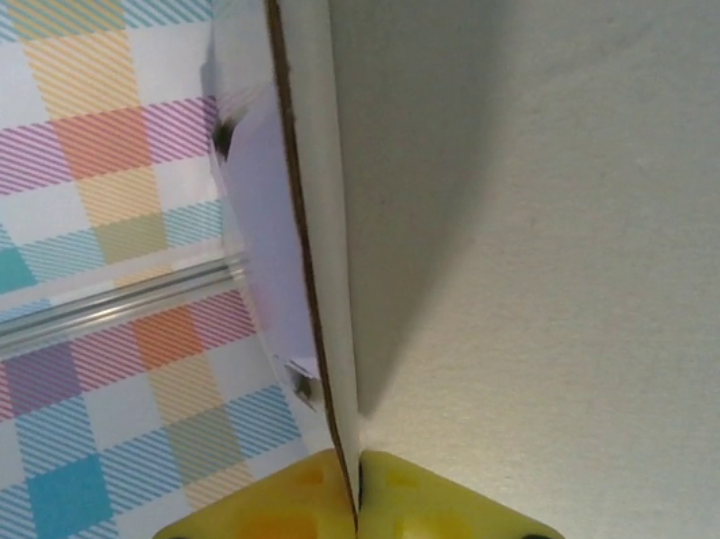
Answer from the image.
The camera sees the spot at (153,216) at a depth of 693 mm.
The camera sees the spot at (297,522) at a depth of 71 mm.
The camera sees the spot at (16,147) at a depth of 521 mm.
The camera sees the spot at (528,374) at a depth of 88 mm.
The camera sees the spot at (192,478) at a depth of 694 mm.
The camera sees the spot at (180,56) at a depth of 520 mm.
